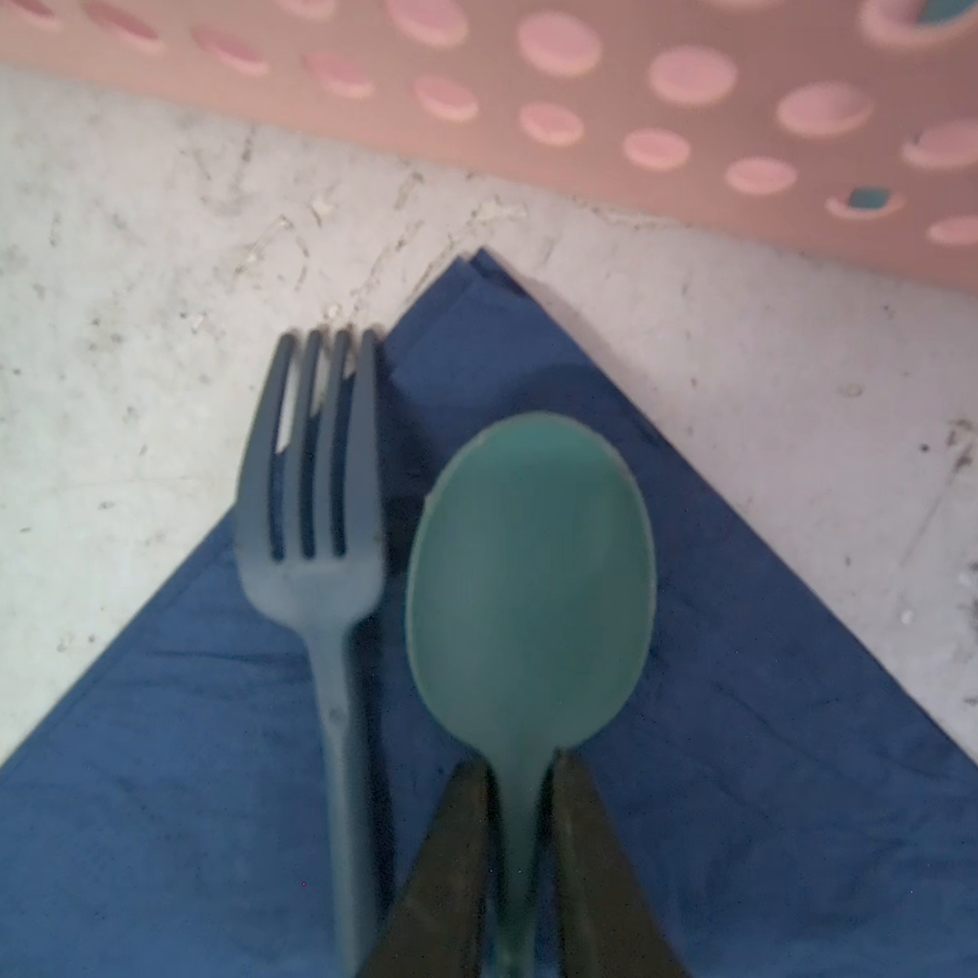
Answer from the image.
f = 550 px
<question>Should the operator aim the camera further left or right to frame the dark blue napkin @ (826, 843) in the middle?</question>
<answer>right</answer>
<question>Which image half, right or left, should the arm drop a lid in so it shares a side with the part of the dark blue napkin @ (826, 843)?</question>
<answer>right</answer>
